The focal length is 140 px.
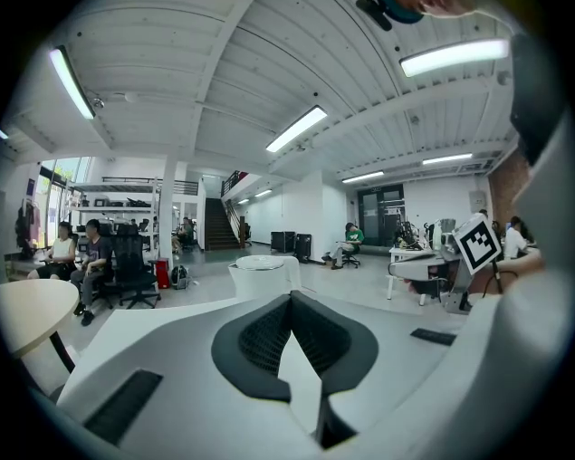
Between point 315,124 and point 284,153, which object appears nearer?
point 315,124

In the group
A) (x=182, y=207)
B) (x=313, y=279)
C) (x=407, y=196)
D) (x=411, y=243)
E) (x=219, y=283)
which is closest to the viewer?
(x=411, y=243)

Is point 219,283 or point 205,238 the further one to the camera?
point 205,238

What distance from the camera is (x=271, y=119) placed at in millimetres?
1602

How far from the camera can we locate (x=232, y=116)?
1.476 m

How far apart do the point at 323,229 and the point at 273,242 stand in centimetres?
159.9

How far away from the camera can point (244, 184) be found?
4.052 m

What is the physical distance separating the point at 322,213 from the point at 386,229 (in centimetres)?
242.1

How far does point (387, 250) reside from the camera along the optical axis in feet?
12.621

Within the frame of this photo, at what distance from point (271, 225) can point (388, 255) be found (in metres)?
4.030

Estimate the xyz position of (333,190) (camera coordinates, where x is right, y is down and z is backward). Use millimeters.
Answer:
(1266, -1083, -3541)

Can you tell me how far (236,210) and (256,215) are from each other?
0.824m

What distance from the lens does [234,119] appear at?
60.48 inches

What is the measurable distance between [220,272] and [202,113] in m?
2.806

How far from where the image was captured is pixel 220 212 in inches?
173.07

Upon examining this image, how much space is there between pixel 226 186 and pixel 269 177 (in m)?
2.449

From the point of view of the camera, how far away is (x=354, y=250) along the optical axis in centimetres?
300.8

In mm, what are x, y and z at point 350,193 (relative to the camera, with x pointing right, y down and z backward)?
(2074, -1204, -4134)

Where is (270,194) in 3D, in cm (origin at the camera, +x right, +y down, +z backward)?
(-61.9, -129.0, -477.7)

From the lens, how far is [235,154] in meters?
2.509

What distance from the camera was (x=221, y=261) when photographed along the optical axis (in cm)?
280.5

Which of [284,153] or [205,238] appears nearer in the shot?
[284,153]

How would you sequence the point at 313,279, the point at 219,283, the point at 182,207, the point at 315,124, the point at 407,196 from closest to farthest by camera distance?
the point at 315,124
the point at 219,283
the point at 313,279
the point at 407,196
the point at 182,207
